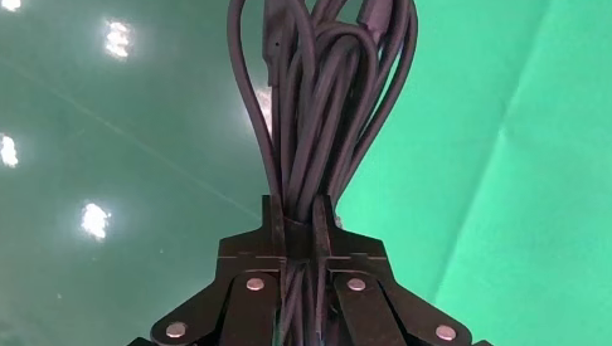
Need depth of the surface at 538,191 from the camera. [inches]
14.8 in
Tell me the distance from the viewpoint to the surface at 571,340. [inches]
15.0 in
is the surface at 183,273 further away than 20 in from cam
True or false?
true
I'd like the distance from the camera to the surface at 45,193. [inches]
29.1 in
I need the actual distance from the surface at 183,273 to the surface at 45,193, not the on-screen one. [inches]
10.9 in
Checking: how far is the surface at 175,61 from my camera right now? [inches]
21.4 in
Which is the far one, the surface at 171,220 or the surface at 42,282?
the surface at 42,282
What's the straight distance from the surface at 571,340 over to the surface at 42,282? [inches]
28.4 in
